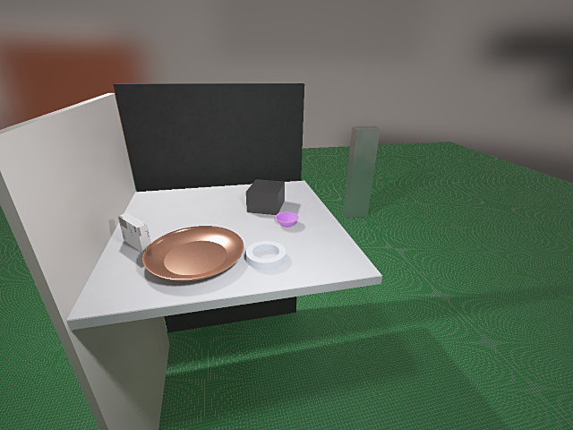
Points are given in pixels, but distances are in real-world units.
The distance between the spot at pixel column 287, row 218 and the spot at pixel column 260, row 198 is 122 millimeters.
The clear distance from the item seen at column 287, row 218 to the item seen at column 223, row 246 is 153 millimeters.
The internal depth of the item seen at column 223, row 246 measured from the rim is 25 millimeters.
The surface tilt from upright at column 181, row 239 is 72 degrees.
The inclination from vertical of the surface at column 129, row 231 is 0 degrees.
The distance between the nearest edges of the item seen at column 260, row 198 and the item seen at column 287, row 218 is 37 millimeters.
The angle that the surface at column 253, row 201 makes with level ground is 90 degrees.
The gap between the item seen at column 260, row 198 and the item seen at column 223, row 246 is 178 millimeters.
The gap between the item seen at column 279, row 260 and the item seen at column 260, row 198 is 219 millimeters.
